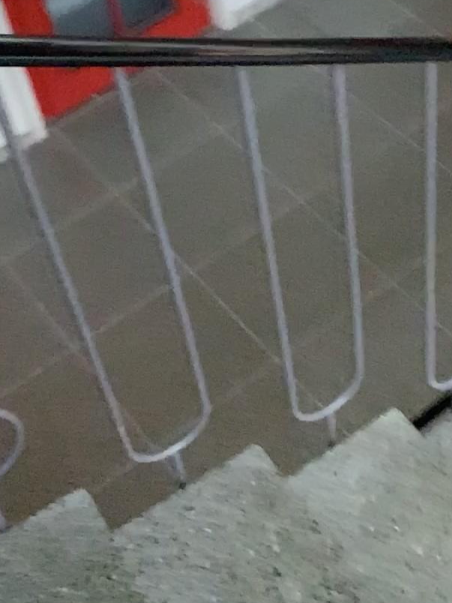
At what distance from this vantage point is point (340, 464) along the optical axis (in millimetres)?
2098

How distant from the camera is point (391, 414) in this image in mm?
2141

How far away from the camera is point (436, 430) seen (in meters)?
2.24

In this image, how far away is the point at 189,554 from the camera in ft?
6.23
